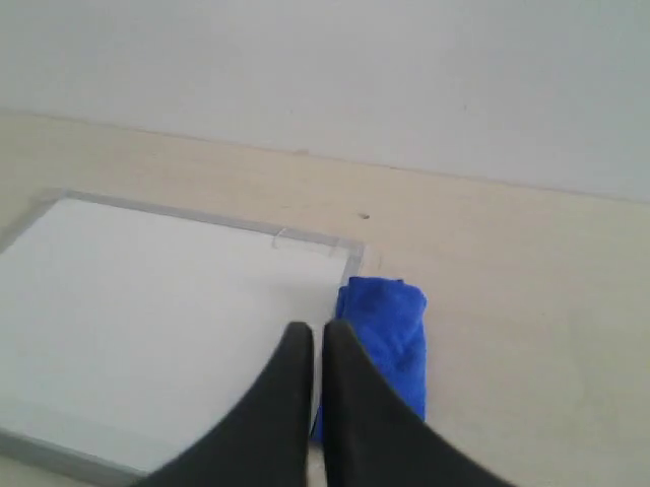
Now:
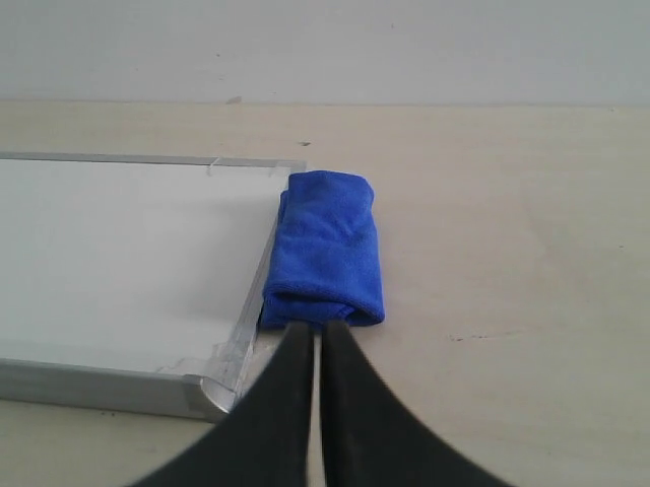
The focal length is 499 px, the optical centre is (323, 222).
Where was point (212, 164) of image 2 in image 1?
[278, 235]
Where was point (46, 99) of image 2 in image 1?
[126, 130]
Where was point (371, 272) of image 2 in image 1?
[417, 399]
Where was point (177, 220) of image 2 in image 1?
[242, 299]
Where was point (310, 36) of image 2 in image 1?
[381, 108]
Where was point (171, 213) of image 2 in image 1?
[237, 290]
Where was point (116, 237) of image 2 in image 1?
[188, 313]
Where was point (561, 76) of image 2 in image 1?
[627, 175]
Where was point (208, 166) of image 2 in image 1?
[274, 237]
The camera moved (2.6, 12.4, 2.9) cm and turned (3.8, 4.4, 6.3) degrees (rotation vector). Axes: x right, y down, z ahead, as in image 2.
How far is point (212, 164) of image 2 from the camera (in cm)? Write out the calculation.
Match in image 1: (278, 235)
Lens distortion: small
With the camera's turn undone = (278, 235) rotated by (-3.8, -4.4, -6.3) degrees = (242, 276)
Shift in y = 276 - 164 = 112 px
Pixels from centre = 276 - 222 = 54 px
Depth = (focal length · move down - pixels from centre · move ahead) / shift = (499 · 12.4 - 54 · 2.9) / 112 = (6187.6 - 156.6) / 112 = 6031 / 112 = 53.8 cm
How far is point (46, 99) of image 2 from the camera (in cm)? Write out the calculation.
Match in image 1: (126, 130)
Lens distortion: small
With the camera's turn undone = (126, 130) rotated by (-3.8, -4.4, -6.3) degrees = (75, 186)
Shift in y = 186 - 99 = 87 px
Pixels from centre = 186 - 222 = -36 px
Depth = (focal length · move down - pixels from centre · move ahead) / shift = (499 · 12.4 - (-36) · 2.9) / 87 = (6187.6 - (-104.4)) / 87 = 6292 / 87 = 72.3 cm
